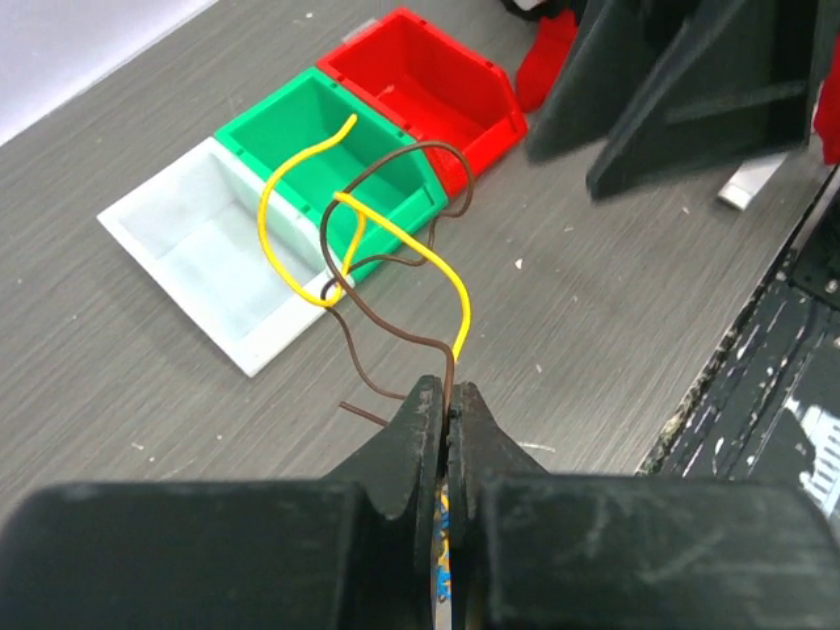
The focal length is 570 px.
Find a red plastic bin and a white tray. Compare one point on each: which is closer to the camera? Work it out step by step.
Red plastic bin: at (441, 92), depth: about 62.0 cm
White tray: at (179, 222), depth: about 52.9 cm
Comparison: 52.9 < 62.0
Closer to the camera: white tray
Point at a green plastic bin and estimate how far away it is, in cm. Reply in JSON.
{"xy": [298, 117], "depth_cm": 55.7}
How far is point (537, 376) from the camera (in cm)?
49.9
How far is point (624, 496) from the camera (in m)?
0.034
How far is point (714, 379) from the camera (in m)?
0.500
